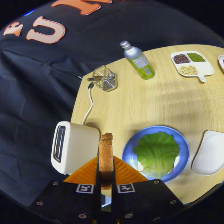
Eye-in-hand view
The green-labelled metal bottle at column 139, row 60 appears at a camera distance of 26 cm.
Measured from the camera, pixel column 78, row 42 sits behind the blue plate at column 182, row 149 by 28 cm.
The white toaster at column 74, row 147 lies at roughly 30 cm from the camera.
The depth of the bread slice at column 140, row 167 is 24 cm.
